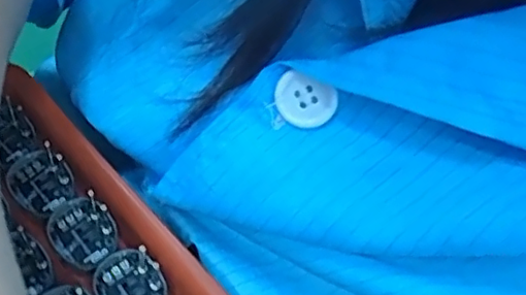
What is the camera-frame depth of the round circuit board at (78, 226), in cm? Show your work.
Edge pixels: (60, 205), (104, 258)
Real size across the view ≈ 2.7 cm
Size in pixels = √((104 − 60)² + (258 − 205)²) = 69 px
Focal length ≈ 610 px
Depth = focal length × real size ÷ size in pixels = 610 × 2.7 ÷ 69 = 23.9 cm
